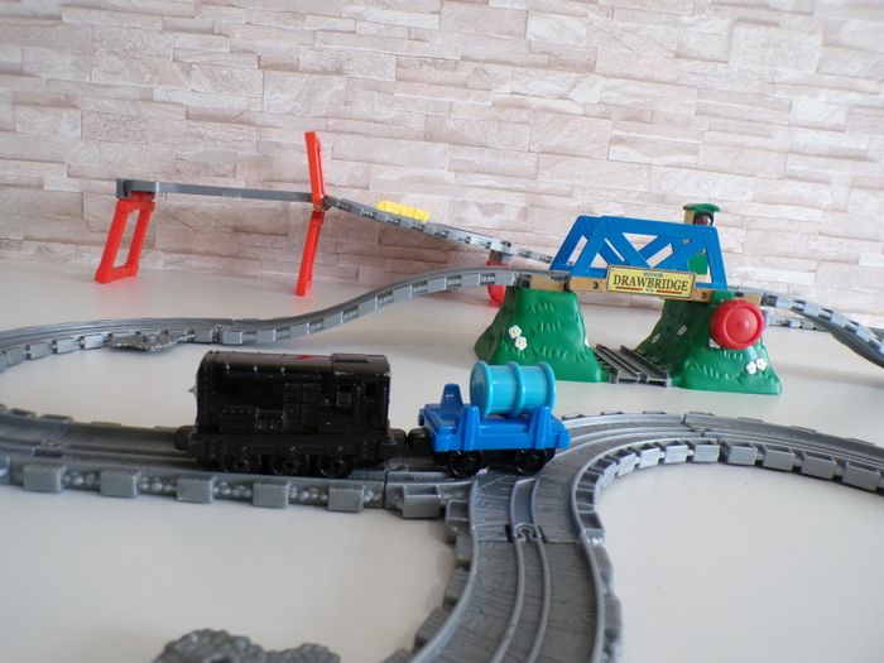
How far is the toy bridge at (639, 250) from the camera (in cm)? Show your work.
Endpoints: (553, 257), (726, 271)
Real size ≈ 11.2 cm
Size in the image = √((726 − 553)² + (271 − 257)²) = 174 px
Focal length ≈ 610 px
Depth = focal length × real size / size in the image = 610 × 11.2 / 174 = 39.3 cm
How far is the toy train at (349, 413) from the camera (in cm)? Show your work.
Endpoints: (179, 430), (570, 438)
Real size ≈ 13.3 cm
Size in the image = √((570 − 179)² + (438 − 430)²) = 391 px
Depth = focal length × real size / size in the image = 610 × 13.3 / 391 = 20.7 cm
